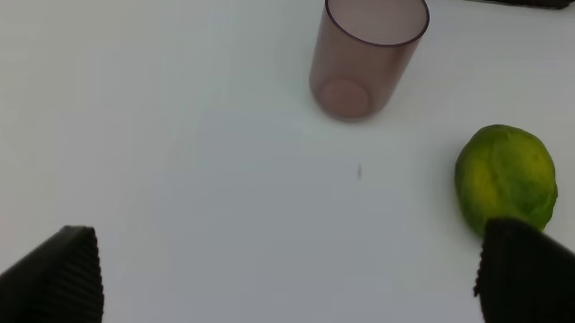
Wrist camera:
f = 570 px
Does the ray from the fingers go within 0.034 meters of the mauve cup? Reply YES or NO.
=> NO
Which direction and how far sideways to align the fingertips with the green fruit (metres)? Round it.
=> It's 0.14 meters right.
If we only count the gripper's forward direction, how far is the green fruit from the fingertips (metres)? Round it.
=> Approx. 0.21 meters.
